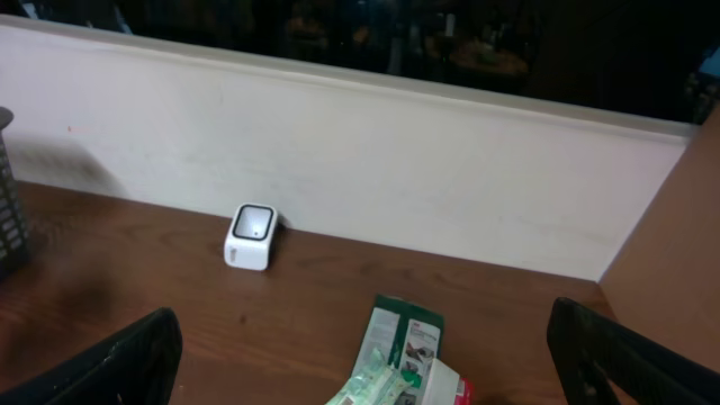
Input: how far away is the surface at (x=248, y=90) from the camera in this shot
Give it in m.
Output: 0.708 m
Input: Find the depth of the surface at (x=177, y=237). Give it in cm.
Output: 80.7 cm
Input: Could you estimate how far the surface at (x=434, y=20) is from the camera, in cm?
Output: 66.3 cm
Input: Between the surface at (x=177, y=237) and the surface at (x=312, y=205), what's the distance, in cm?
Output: 30.7 cm
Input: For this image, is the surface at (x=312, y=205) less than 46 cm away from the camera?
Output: no
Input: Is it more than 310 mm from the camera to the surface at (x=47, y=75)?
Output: yes
